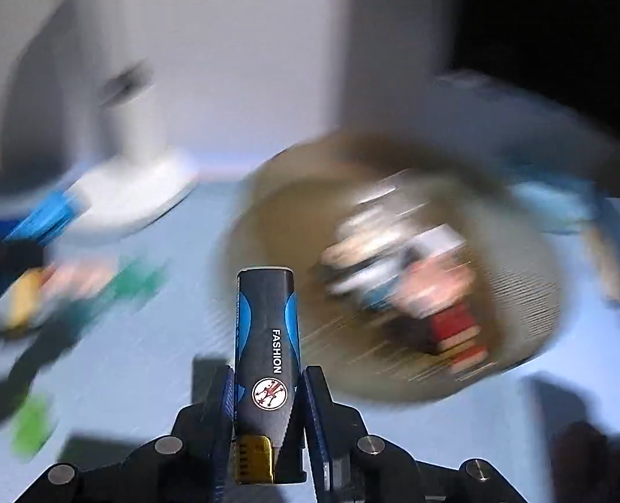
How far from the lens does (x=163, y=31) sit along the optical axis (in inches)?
13.72

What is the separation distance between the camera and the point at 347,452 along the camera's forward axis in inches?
2.96

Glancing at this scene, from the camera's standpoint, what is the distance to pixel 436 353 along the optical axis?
249 millimetres

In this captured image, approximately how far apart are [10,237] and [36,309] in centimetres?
17.2

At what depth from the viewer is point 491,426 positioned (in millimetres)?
208

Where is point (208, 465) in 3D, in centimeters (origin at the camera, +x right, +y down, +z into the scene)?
(-2.1, 4.8, 6.7)

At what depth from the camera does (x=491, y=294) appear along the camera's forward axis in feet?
0.959

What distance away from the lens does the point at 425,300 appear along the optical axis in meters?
0.267

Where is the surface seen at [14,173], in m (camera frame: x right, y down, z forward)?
(-0.480, -0.144, 0.429)

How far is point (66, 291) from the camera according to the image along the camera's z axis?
0.260 m

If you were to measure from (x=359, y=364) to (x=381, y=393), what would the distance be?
2.6cm

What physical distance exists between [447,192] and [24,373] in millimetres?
437

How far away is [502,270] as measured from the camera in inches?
11.89

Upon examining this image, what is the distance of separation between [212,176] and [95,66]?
233mm

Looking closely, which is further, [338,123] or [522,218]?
[338,123]

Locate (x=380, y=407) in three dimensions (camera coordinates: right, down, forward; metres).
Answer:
(0.050, 0.102, 0.218)

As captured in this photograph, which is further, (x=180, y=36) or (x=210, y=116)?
(x=210, y=116)

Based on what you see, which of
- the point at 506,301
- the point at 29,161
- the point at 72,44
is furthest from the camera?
the point at 29,161

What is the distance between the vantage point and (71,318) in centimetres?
24.3

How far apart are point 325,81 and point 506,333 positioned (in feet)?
1.130

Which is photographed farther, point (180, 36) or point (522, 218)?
point (180, 36)

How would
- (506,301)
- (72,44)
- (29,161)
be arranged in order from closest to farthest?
1. (506,301)
2. (72,44)
3. (29,161)

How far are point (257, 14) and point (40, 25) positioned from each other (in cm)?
30.1
